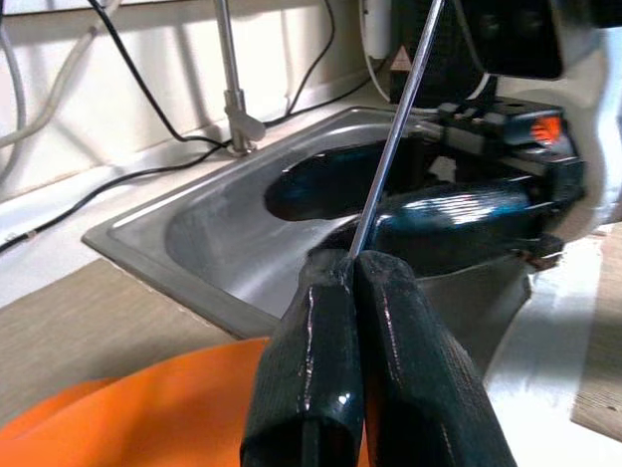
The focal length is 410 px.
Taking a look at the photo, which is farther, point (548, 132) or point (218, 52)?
point (218, 52)

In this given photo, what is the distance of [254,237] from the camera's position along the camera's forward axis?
0.598m

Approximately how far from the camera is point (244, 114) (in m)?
0.545

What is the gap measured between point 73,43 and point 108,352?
0.352 metres

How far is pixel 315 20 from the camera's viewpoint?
0.728 m

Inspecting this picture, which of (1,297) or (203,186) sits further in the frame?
(203,186)

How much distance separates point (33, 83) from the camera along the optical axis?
425mm

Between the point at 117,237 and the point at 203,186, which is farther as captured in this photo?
the point at 203,186

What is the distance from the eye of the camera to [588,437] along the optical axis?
0.692 feet

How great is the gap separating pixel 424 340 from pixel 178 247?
0.411 metres

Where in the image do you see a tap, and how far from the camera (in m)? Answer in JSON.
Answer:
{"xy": [234, 84], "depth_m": 0.565}

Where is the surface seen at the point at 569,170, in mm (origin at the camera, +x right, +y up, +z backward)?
(84, 20, -128)

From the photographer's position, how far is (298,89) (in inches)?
29.23

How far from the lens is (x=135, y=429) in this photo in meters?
0.185

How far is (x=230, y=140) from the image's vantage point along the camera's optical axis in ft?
2.041

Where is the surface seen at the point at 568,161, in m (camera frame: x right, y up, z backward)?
(0.084, 0.023, -0.129)

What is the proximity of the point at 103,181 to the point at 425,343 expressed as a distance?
52.7 centimetres

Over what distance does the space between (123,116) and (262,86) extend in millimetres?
250
